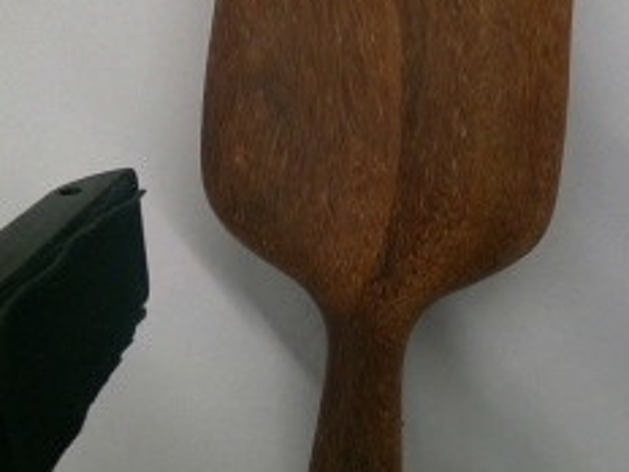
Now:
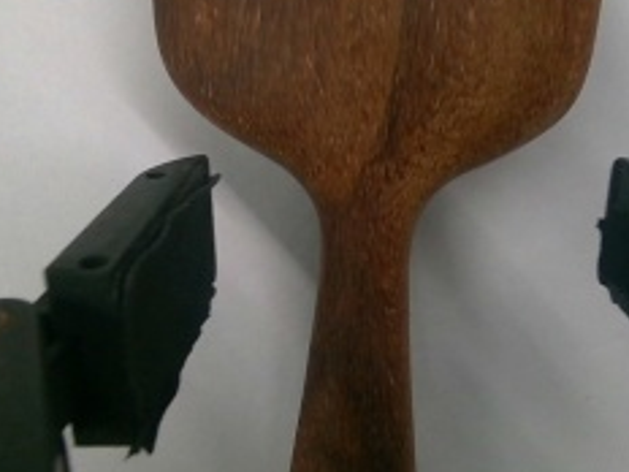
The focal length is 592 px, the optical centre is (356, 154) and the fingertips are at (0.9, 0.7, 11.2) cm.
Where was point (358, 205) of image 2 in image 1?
[359, 318]
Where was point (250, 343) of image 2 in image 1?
[262, 447]
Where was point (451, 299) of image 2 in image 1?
[446, 410]
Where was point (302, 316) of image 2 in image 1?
[307, 419]
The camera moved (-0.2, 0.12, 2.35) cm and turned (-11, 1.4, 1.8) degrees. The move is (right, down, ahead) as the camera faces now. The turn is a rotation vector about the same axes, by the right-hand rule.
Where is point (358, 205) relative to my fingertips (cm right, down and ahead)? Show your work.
Match in image 1: (359, 318)
Lens distortion: small
With the camera's turn undone = (359, 318) rotated by (11, -1.4, -1.8) degrees = (348, 201)
Disparity in x = 348 - 358 = -10 px
Pixels from centre = 348 - 356 = -8 px
Depth = (focal length * move right - pixels from centre * move ahead) / disparity = (592 * (-0.2) - (-8) * 2.35) / (-10) = (-118.4 - (-18.8)) / (-10) = -99.6 / (-10) = 10.0 cm
Right of the camera = (x - centre x) * depth / focal length = (358 - 356) * 10.0 / 592 = 0.0 cm
Down from the camera = (y - centre y) * depth / focal length = (205 - 154) * 10.0 / 592 = 0.9 cm
Offset = (right, down, depth) - fingertips = (0.0, 0.9, 10.0) - (0.9, 0.7, 11.2) = (-0.9, 0.2, -1.2) cm
Between the fingers? yes
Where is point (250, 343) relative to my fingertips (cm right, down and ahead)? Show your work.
Match in image 1: (262, 447)
Lens distortion: small, but the parallax is too slight for a reliable depth
Estimated depth: about 13.3 cm
Right of the camera = (x - centre x) * depth / focal length = (250 - 356) * 13.3 / 592 = -2.4 cm
Down from the camera = (y - centre y) * depth / focal length = (343 - 154) * 13.3 / 592 = 4.2 cm
Offset = (right, down, depth) - fingertips = (-2.4, 4.2, 13.3) - (0.9, 0.7, 11.2) = (-3.3, 3.5, 2.1) cm
Between the fingers? no
